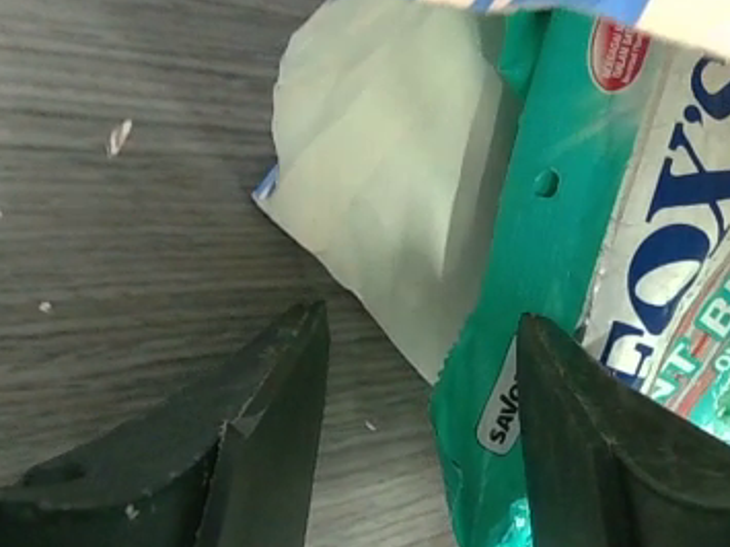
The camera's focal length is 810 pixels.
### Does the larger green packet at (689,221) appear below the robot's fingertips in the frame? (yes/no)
no

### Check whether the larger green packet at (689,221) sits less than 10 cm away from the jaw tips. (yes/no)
yes

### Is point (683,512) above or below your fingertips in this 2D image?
below

